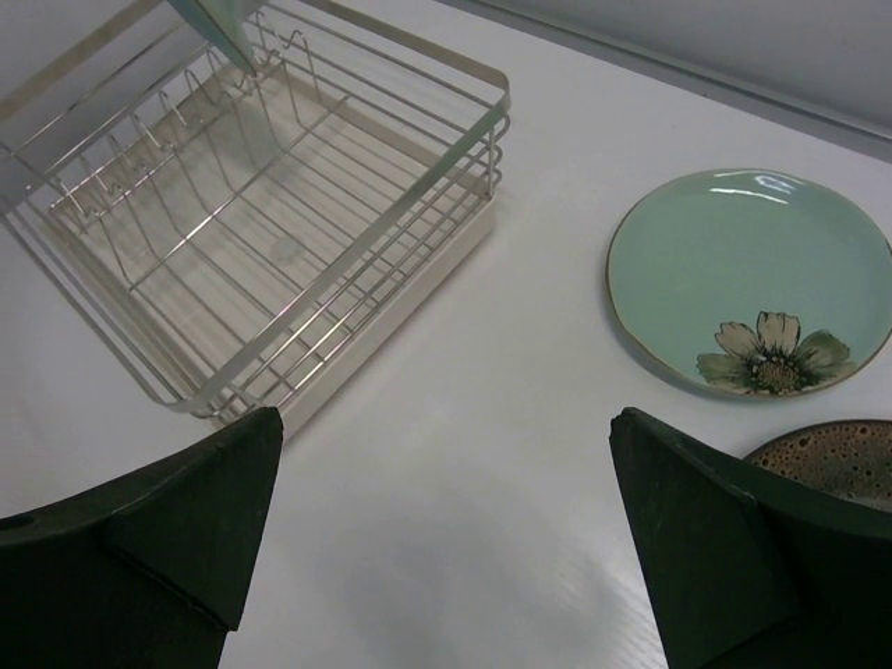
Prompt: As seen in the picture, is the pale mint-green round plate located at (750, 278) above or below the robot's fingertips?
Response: above

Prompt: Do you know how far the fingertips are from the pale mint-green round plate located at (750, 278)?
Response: about 359 mm

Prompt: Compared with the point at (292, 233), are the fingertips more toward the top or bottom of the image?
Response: bottom

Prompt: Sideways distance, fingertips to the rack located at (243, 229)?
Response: 196 mm to the left

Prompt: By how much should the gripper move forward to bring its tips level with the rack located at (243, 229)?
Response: about 342 mm

